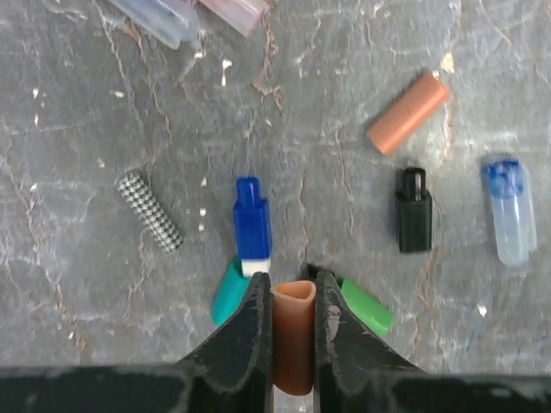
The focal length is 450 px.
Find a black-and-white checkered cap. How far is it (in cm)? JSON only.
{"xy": [149, 212], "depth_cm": 17.9}
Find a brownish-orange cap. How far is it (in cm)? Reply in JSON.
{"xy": [409, 114], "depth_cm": 15.6}
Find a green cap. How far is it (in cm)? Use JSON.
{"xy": [366, 306], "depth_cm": 19.3}
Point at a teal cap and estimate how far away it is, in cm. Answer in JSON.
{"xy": [227, 292], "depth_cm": 19.4}
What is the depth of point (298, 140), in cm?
17.1
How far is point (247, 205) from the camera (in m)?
0.176
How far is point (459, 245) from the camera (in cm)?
18.7
